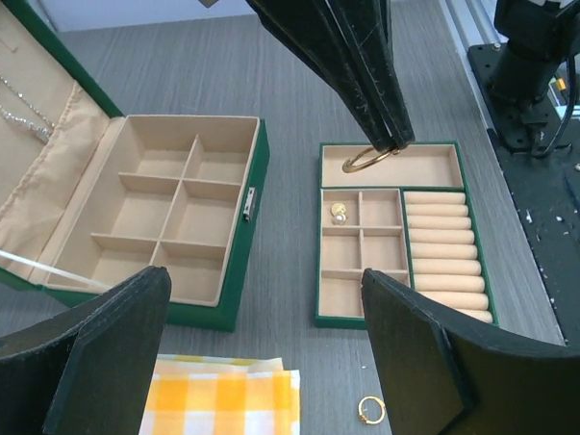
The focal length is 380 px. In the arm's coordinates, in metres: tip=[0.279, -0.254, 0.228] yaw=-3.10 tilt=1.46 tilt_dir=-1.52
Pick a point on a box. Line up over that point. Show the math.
Box: at (410, 228)
Going straight down, the gripper lands at: (304, 388)
Offset right in the picture: about 0.115 m
Offset up in the picture: about 0.143 m
Picture right, in the arm's axes = (cos(yaw), sin(yaw)) = (cos(-3.10), sin(-3.10)) = (-0.999, -0.042)
Picture up, in the arm's axes = (-sin(yaw), cos(yaw)) = (0.042, -0.999)
Move = offset right * picture right + offset up * picture up = 0.115 * (-0.999, -0.042) + 0.143 * (0.042, -0.999) = (-0.109, -0.148) m
New position = tip + move = (0.279, -0.254) + (-0.109, -0.148) = (0.170, -0.402) m
Distance to move = sqrt((-0.109)^2 + (-0.148)^2) = 0.184 m
Lined up before the move (within 0.02 m)? 0.184 >= 0.02, so no
